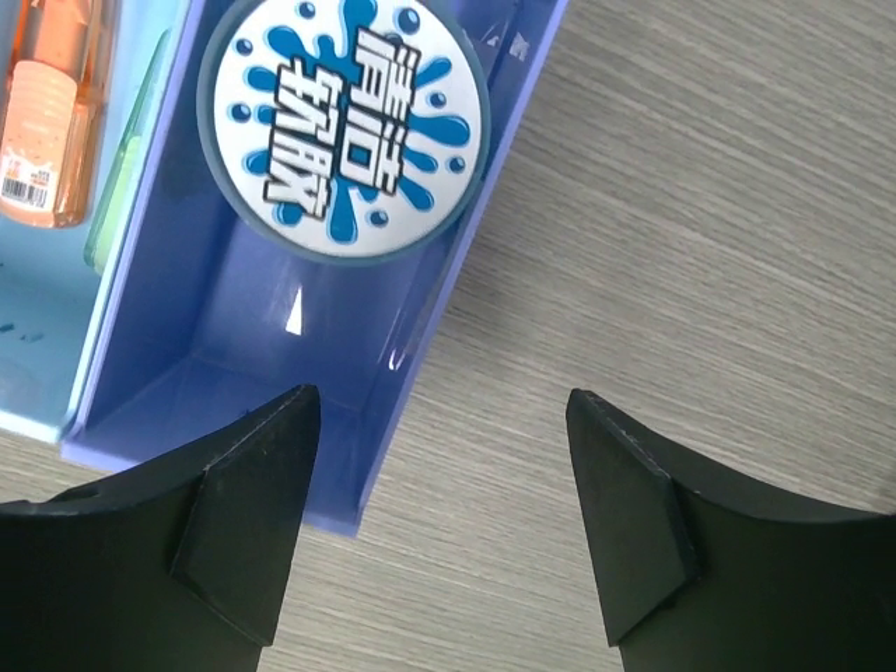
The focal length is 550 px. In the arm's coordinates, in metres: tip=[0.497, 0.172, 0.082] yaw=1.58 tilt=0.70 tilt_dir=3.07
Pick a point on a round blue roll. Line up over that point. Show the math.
Round blue roll: at (343, 126)
Spot straight below the gripper: (431, 353)
Gap right in the image ≈ -0.022 m
Gap up in the image ≈ 0.067 m
Image right, in the arm's axes = (cos(yaw), sin(yaw)) = (cos(1.58), sin(1.58)) = (-0.009, 1.000)
Image up, in the arm's axes = (-sin(yaw), cos(yaw)) = (-1.000, -0.009)
Move = gap right × image right + gap up × image up = -0.022 × (-0.009, 1.000) + 0.067 × (-1.000, -0.009) = (-0.067, -0.023) m
Goal = tip + move = (0.497, 0.172) + (-0.067, -0.023) = (0.430, 0.149) m
Distance to move = √((-0.067)² + (-0.023)²) = 0.071 m
Lined up before the move (within 0.02 m)? 0.071 ≥ 0.02, so no
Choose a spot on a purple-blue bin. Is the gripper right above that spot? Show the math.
Purple-blue bin: at (224, 378)
Spot straight below the gripper: (431, 353)
Gap right in the image ≈ -0.074 m
Gap up in the image ≈ -0.005 m
Image right, in the arm's axes = (cos(yaw), sin(yaw)) = (cos(1.58), sin(1.58)) = (-0.009, 1.000)
Image up, in the arm's axes = (-sin(yaw), cos(yaw)) = (-1.000, -0.009)
Move = gap right × image right + gap up × image up = -0.074 × (-0.009, 1.000) + (-0.005) × (-1.000, -0.009) = (0.006, -0.074) m
Goal = tip + move = (0.497, 0.172) + (0.006, -0.074) = (0.503, 0.098) m
Distance to move = √(0.006² + (-0.074)²) = 0.074 m
Lined up (within 0.02 m)? 0.074 ≥ 0.02, so no
